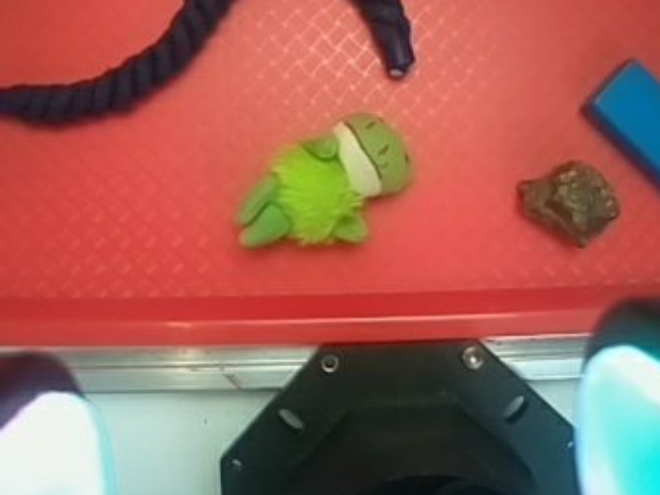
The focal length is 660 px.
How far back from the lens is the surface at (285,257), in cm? 28.7
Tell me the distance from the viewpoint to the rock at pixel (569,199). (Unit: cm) 25.4
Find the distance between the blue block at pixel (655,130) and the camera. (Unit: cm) 26.5
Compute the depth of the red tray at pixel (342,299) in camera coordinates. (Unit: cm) 28.4
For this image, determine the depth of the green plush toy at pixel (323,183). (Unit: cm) 25.6
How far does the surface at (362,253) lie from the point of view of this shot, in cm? 28.6
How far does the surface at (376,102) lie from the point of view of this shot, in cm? 28.1
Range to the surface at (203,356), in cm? 28.8
